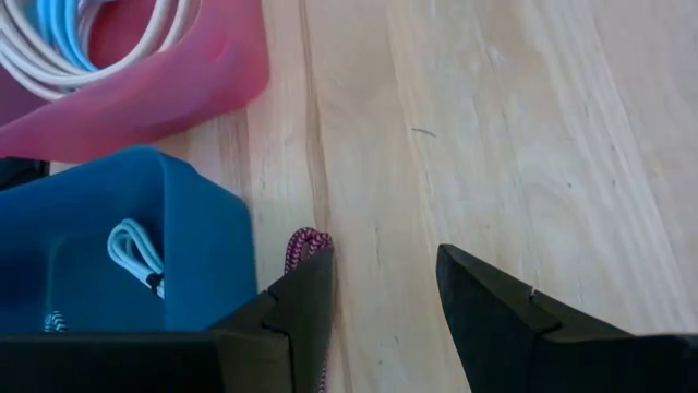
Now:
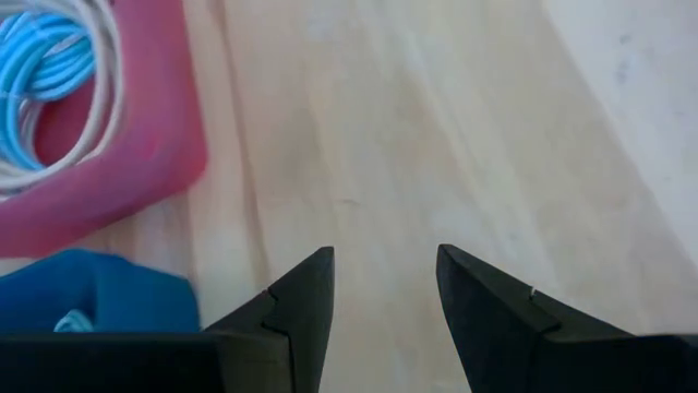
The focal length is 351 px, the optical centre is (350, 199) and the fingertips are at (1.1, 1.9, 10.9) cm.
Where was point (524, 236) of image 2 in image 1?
[627, 182]
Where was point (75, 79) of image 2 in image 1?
out of view
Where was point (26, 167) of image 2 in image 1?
[81, 67]
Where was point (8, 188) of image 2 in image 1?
[64, 85]
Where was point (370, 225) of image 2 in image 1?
[445, 157]
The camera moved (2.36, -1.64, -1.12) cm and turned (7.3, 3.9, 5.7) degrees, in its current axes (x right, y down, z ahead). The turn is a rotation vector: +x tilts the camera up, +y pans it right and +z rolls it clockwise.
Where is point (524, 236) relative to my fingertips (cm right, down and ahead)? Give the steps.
Match in image 1: (627, 182)
Lens distortion: small
Without the rotation = (627, 182) rotated by (-7.3, -3.9, -5.7) degrees = (589, 202)
Parallax in x = 589 - 524 = 65 px
Pixels from centre = 589 - 350 = 239 px
Depth = (focal length × move right - pixels from centre × move ahead) / parallax = (351 × 2.36 - 239 × (-1.12)) / 65 = (828.36 - (-267.68)) / 65 = 1096.04 / 65 = 16.9 cm
Right of the camera = (x - centre x) × depth / focal length = (524 - 350) × 16.9 / 351 = 8.4 cm
Down from the camera = (y - centre y) × depth / focal length = (236 - 199) × 16.9 / 351 = 1.8 cm
Offset = (right, down, depth) - fingertips = (8.4, 1.8, 16.9) - (1.1, 1.9, 10.9) = (7.3, -0.1, 6.0) cm
Between the fingers? no
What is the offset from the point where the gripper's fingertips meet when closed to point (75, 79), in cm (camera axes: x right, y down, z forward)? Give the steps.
Match in image 1: out of view, so can't triangulate
Depth ≈ 23.9 cm
Right of the camera ≈ -19.0 cm
Down from the camera ≈ -8.3 cm
Offset = (right, down, depth) - fingertips = (-19.0, -8.3, 23.9) - (1.1, 1.9, 10.9) = (-20.1, -10.2, 13.0) cm
Between the fingers? no
